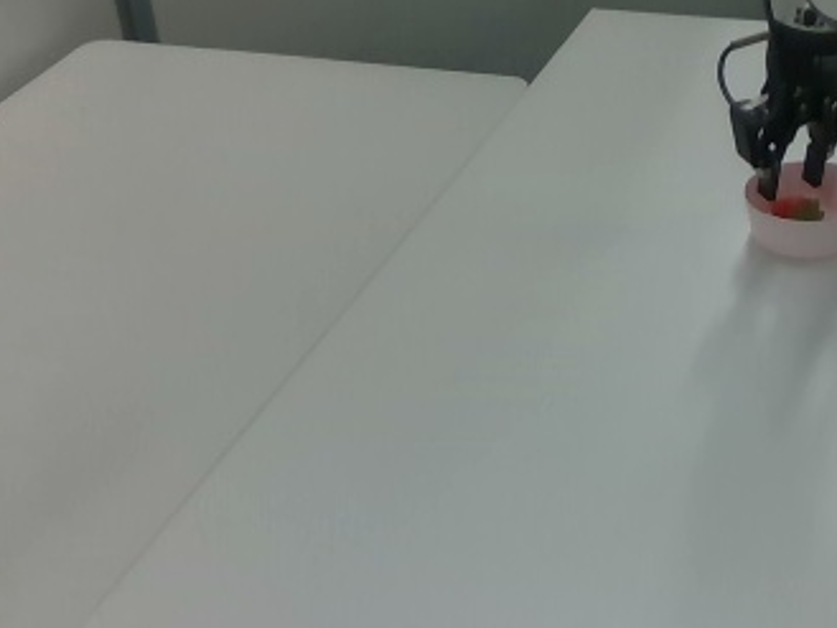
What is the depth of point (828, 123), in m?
1.371
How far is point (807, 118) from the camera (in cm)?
136.4
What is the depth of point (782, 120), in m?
1.353
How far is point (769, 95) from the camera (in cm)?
134.1
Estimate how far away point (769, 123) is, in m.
1.378
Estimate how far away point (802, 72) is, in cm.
130.5
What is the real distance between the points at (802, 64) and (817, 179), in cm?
14.7
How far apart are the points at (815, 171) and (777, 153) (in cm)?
6.6
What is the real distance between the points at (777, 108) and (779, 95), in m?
0.012
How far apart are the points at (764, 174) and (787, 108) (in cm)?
6.9
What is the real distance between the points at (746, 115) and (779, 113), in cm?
3.4
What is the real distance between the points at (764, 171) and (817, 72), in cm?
11.4
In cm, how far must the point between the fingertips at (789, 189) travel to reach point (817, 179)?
2.7
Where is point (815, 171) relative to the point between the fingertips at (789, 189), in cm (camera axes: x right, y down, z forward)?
2.2, -1.5, -0.5
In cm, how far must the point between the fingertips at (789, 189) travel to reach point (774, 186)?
3.3
